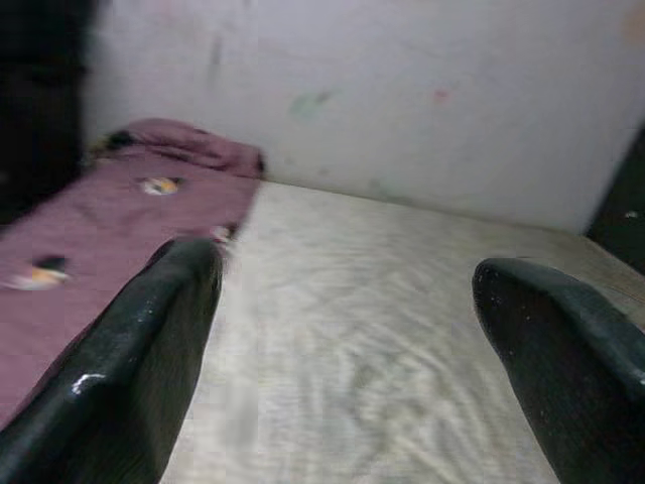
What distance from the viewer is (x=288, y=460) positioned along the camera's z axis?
0.516 meters

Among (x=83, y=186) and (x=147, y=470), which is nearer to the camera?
(x=147, y=470)

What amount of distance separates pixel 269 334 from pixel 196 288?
0.664 meters

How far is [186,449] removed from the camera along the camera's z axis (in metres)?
0.504

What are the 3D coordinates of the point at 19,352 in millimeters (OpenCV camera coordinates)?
(-418, 152, 561)

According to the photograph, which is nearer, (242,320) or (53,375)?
(53,375)

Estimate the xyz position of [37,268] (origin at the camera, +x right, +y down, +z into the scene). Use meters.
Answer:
(-0.523, 0.050, 0.745)

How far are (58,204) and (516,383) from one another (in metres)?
1.087

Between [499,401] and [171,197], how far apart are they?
0.885 metres

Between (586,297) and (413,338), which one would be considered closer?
(586,297)

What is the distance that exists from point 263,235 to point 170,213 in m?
0.231

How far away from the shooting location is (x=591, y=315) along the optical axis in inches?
2.67

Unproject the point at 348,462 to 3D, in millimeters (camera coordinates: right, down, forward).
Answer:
(30, 286, 529)

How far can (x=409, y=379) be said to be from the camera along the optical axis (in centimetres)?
68.7

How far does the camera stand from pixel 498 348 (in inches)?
3.70

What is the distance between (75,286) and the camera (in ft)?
2.326

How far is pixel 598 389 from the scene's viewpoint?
6.2 centimetres

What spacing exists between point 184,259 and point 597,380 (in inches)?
2.94

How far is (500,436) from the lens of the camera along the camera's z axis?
613 mm

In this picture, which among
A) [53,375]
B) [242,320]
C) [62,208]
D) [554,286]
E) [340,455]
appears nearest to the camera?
[53,375]

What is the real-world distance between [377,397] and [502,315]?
0.593 metres

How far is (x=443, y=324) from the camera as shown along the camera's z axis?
33.52 inches

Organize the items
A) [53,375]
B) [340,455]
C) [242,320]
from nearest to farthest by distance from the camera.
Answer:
[53,375] < [340,455] < [242,320]
